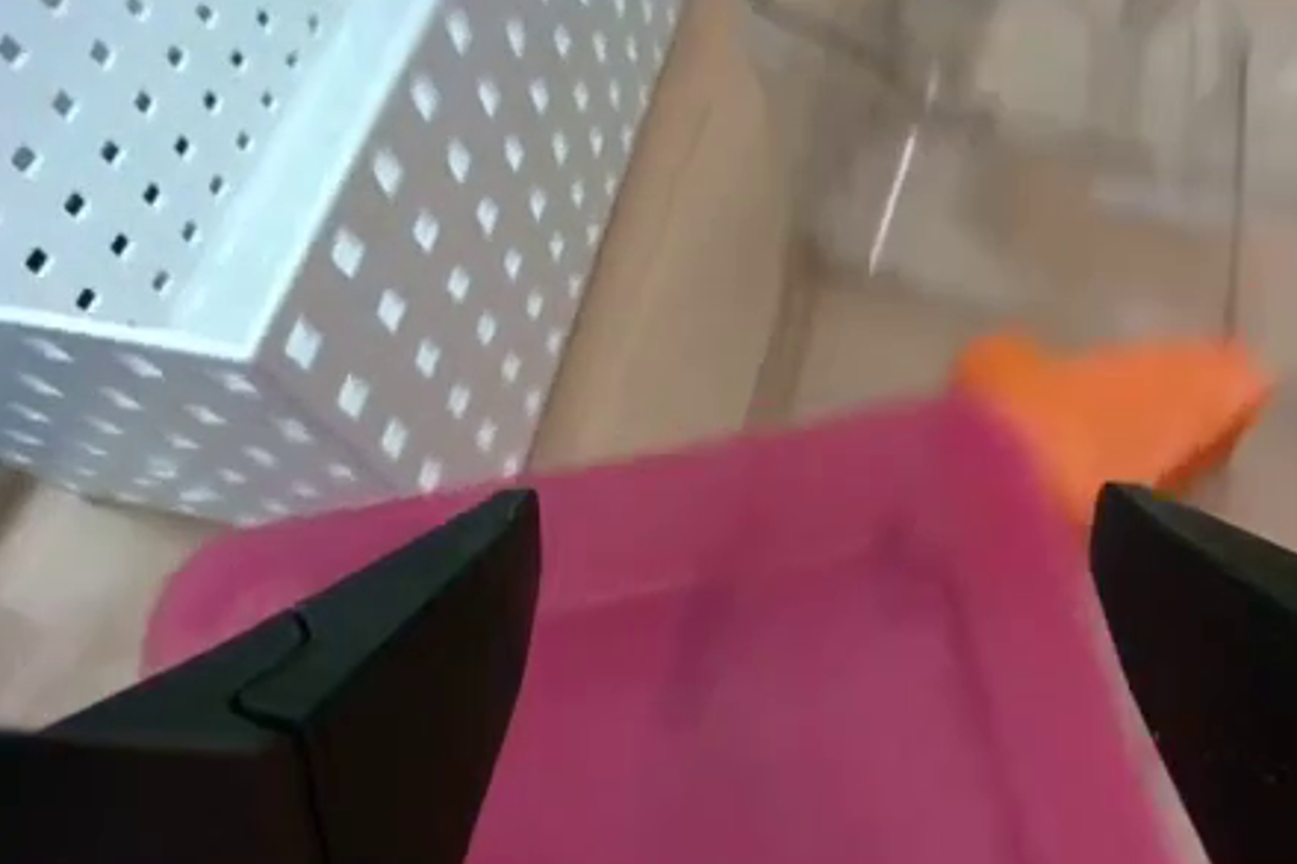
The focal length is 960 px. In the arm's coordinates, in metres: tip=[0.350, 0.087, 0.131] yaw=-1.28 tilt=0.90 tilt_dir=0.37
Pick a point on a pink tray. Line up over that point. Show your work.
Pink tray: pixel (817, 706)
Spot straight below the gripper: (834, 739)
Offset right in the image ≈ -0.004 m
Offset up in the image ≈ 0.007 m
Image right, in the arm's axes = (cos(yaw), sin(yaw)) = (cos(-1.28), sin(-1.28)) = (0.287, -0.958)
Image up, in the arm's axes = (-sin(yaw), cos(yaw)) = (0.958, 0.287)
Move = offset right * image right + offset up * image up = -0.004 * (0.287, -0.958) + 0.007 * (0.958, 0.287) = (0.006, 0.006) m
New position = tip + move = (0.350, 0.087) + (0.006, 0.006) = (0.356, 0.093) m
Length of the move = sqrt(0.006^2 + 0.006^2) = 0.008 m
Lined up before the move (within 0.02 m)? 0.008 < 0.02, so yes
